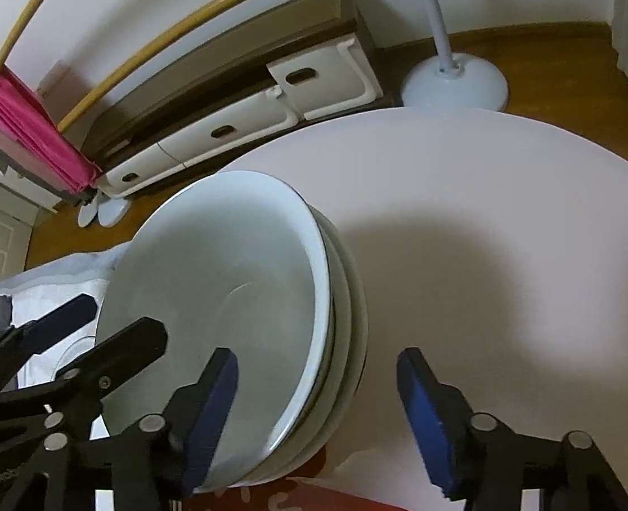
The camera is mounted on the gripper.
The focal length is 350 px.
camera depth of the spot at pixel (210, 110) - 1.16 m
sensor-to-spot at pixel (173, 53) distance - 1.22 m
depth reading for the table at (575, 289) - 0.14 m
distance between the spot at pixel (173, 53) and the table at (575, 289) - 1.58 m
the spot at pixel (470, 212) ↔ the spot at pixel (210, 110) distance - 1.20 m
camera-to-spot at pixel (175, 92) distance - 1.11 m
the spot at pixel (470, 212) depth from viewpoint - 0.18 m
